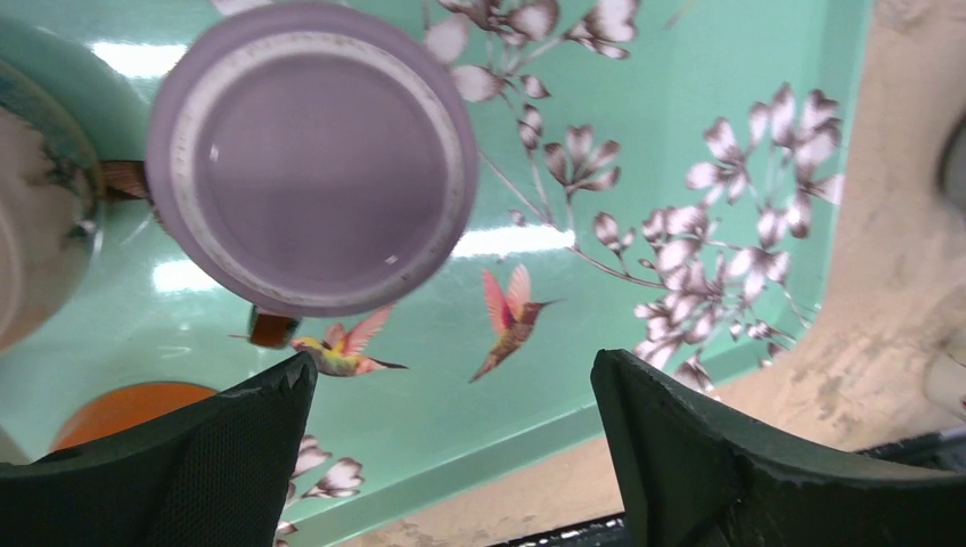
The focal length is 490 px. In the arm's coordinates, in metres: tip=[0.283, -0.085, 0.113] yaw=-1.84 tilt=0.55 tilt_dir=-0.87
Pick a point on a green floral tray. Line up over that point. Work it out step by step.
Green floral tray: pixel (662, 108)
Spot straight below the gripper: (406, 259)
Error right in the image ~ 0.131 m
Error up in the image ~ 0.066 m
Image right, in the arm's axes = (cos(yaw), sin(yaw)) = (cos(-1.84), sin(-1.84)) = (-0.266, -0.964)
Image up, in the arm's axes = (-sin(yaw), cos(yaw)) = (0.964, -0.266)
Move = error right * image right + error up * image up = 0.131 * (-0.266, -0.964) + 0.066 * (0.964, -0.266) = (0.029, -0.144) m
Target = tip + move = (0.283, -0.085) + (0.029, -0.144) = (0.312, -0.229) m
Length of the move = sqrt(0.029**2 + (-0.144)**2) = 0.147 m
Lined up to begin with (within 0.02 m)? 0.147 >= 0.02, so no
